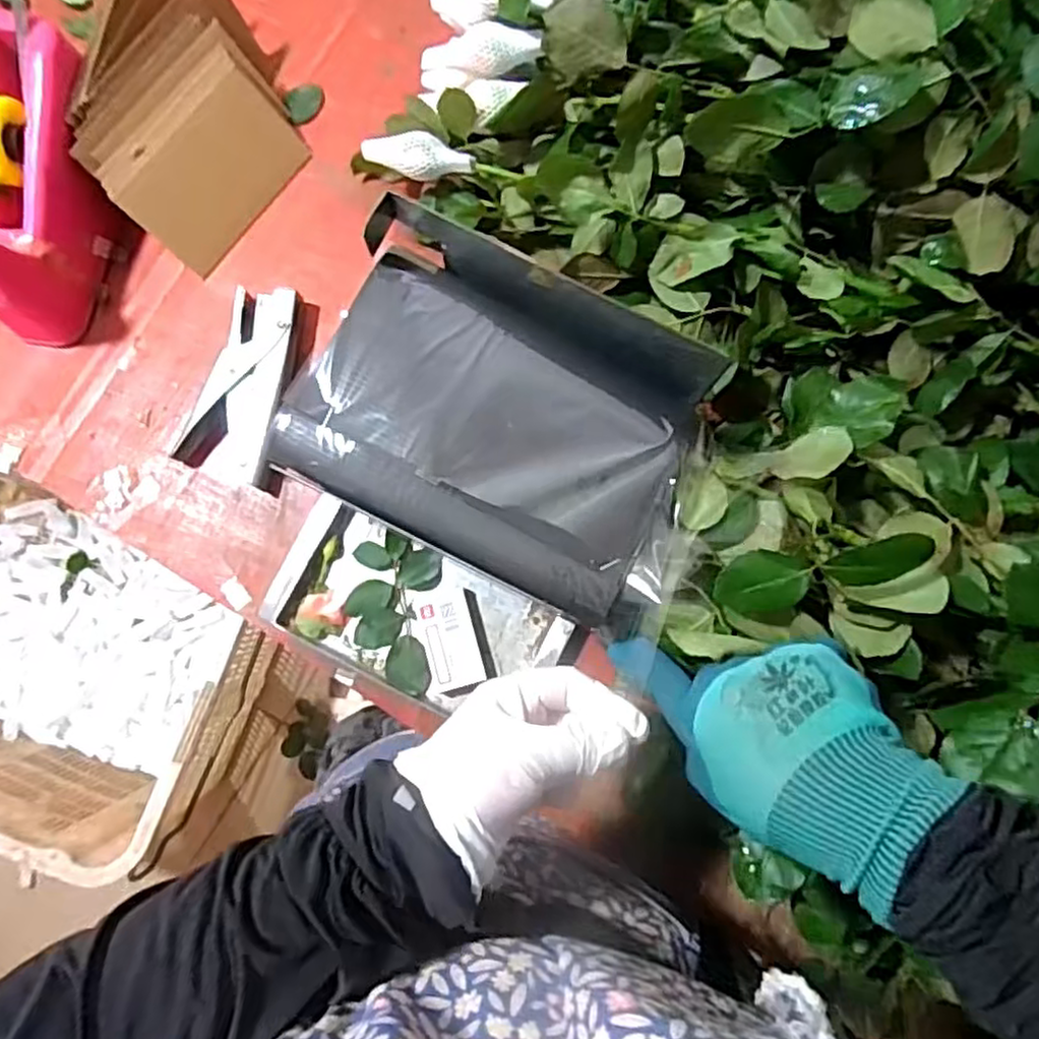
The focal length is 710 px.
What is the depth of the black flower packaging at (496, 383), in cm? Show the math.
Endpoints: (283, 396), (649, 578)
Physical span: about 23.5 cm
Apparent span = sqrt((649 - 283)^2 + (578 - 396)^2) = 409 px
Distance = focal length * physical span / apparent span = 710 * 23.5 / 409 = 40.8 cm
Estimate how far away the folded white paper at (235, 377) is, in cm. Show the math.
Endpoints: (279, 288), (237, 485)
Physical span: about 15.6 cm
Apparent span = sqrt((279 - 237)^2 + (485 - 288)^2) = 201 px
Distance = focal length * physical span / apparent span = 710 * 15.6 / 201 = 55.1 cm
